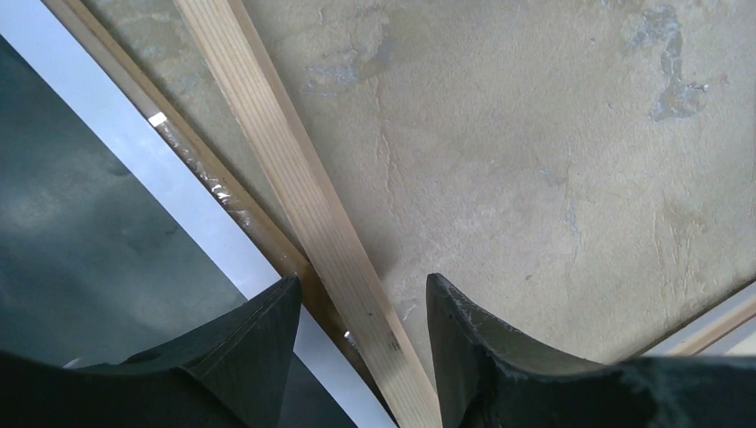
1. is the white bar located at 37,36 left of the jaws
yes
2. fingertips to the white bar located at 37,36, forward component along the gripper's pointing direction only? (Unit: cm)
Roughly 4.9 cm.
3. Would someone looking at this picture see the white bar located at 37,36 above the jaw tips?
Yes.
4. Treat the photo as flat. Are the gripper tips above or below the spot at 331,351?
Above.
